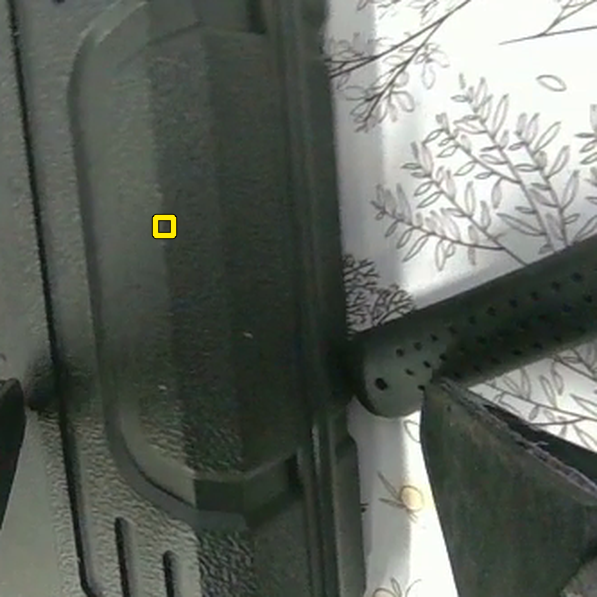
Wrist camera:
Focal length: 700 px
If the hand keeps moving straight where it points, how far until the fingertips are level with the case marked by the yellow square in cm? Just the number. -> 0.7
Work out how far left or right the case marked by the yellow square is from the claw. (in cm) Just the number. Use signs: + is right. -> -1.0
